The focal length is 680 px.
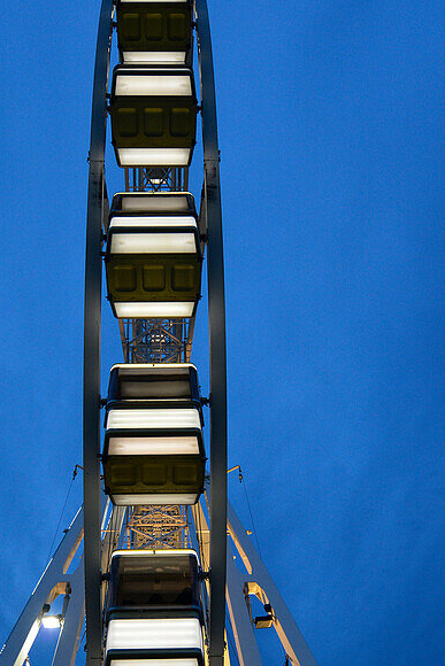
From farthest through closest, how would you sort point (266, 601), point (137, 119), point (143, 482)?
1. point (266, 601)
2. point (137, 119)
3. point (143, 482)

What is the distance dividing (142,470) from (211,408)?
241cm

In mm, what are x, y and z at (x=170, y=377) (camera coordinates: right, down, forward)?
(-1328, 1140, 16994)

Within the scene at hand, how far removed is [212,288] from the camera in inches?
592

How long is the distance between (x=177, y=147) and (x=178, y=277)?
4136 millimetres

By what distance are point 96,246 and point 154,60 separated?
6.94 metres

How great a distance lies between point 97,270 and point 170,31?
831 cm

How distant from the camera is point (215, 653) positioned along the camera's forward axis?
14455 mm

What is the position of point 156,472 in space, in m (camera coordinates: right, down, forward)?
(-1.57, 3.31, 15.67)

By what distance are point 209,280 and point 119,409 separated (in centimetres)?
373

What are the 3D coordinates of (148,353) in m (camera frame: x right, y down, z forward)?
(-2.66, 0.76, 24.11)

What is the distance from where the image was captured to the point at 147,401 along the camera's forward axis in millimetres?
16241

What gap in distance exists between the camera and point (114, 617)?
14755 millimetres

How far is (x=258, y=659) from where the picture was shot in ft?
65.7

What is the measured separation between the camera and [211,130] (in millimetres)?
17088

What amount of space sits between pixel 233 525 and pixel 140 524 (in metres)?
3.75

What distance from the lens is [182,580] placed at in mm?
16370

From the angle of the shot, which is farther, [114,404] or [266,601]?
[266,601]

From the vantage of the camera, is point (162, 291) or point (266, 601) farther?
point (266, 601)

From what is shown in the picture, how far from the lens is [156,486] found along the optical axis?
620 inches

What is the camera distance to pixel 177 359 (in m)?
24.4

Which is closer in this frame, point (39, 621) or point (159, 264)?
point (159, 264)

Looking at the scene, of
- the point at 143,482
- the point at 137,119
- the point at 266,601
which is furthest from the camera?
the point at 266,601
